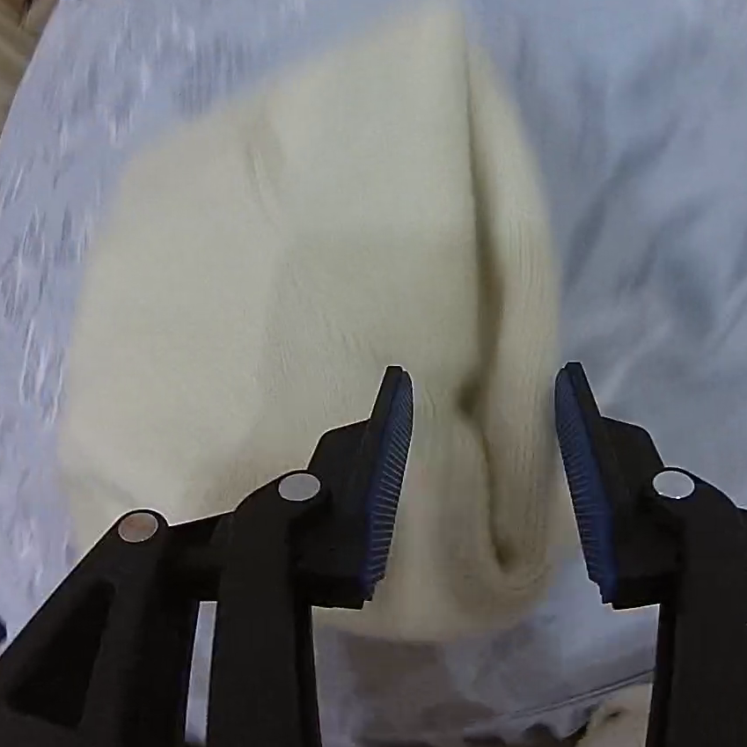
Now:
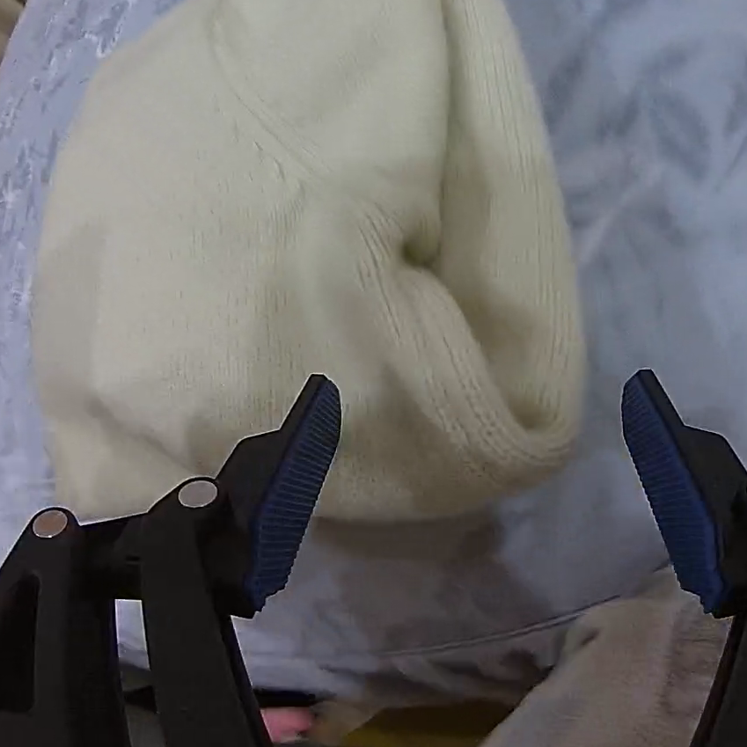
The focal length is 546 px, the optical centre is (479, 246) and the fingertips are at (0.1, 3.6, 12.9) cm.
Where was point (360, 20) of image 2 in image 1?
[403, 163]
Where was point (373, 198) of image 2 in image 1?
[405, 346]
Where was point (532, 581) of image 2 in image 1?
[554, 669]
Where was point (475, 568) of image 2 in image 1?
[503, 663]
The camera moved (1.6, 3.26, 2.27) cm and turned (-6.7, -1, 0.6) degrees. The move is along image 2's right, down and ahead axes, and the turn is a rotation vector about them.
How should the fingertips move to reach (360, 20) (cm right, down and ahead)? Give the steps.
In image 1: (403, 163)
Lens distortion: too large to triangulate
Depth by eye ≈ 17.1 cm
Right of the camera ≈ -4.1 cm
Down from the camera ≈ -7.7 cm
From the fingertips = (right, down, depth) − fingertips = (-4.1, -7.7, 17.1) − (0.1, 3.6, 12.9) = (-4.2, -11.3, 4.2) cm
Between the fingers? no
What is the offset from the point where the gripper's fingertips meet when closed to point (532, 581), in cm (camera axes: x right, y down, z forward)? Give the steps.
In image 1: (554, 669)
Lens distortion: too large to triangulate
Depth by eye ≈ 16.3 cm
Right of the camera ≈ 1.8 cm
Down from the camera ≈ 11.6 cm
From the fingertips = (right, down, depth) − fingertips = (1.8, 11.6, 16.3) − (0.1, 3.6, 12.9) = (1.7, 8.0, 3.4) cm
Between the fingers? no
